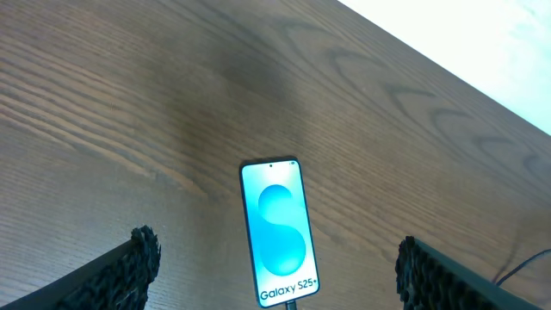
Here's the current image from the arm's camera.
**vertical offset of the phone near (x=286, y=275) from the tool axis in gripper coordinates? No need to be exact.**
7 inches down

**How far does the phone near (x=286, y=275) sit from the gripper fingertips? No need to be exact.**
9 inches

